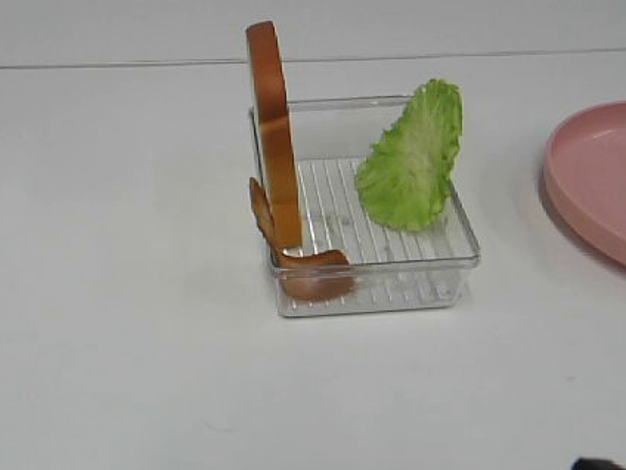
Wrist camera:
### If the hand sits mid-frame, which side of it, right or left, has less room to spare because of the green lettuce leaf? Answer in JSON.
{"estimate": "right"}

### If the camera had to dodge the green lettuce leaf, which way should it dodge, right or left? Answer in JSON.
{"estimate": "left"}

